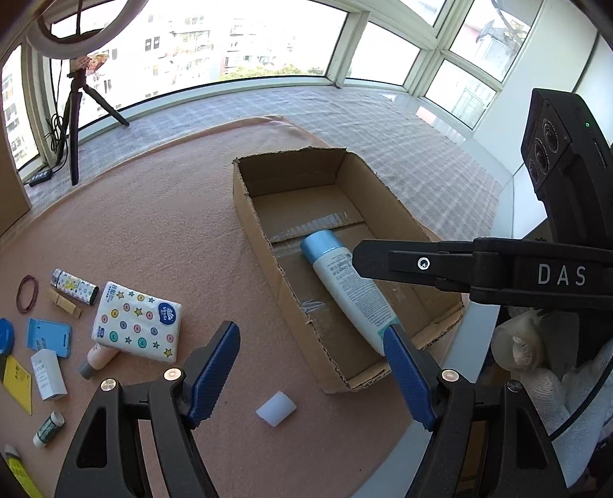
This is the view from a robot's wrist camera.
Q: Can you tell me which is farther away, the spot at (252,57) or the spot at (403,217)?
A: spot at (252,57)
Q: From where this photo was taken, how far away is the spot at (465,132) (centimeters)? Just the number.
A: 102.6
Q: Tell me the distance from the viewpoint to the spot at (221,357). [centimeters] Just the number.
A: 8.7
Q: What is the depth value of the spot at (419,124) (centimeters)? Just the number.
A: 75.4
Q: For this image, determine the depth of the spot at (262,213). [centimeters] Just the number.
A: 29.4
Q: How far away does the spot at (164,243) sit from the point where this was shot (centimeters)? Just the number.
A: 24.4
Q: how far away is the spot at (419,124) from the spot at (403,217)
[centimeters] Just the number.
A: 71.1
